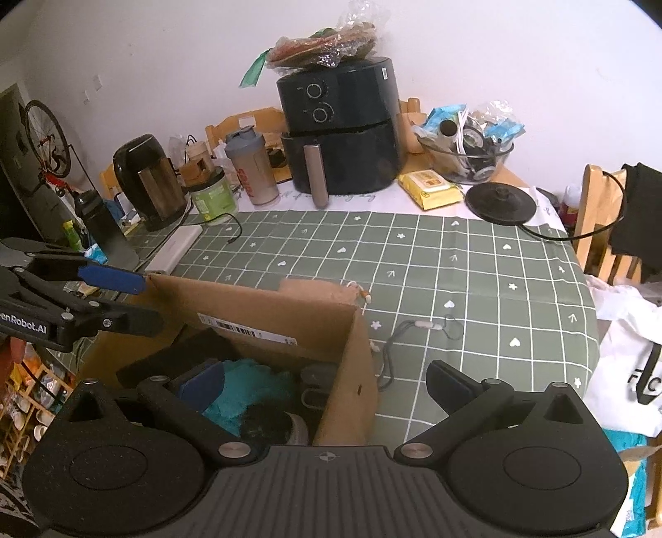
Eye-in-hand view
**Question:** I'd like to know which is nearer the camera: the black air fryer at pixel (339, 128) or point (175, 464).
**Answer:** point (175, 464)

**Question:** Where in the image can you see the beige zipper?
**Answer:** not in the image

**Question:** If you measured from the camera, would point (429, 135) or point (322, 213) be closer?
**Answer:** point (429, 135)

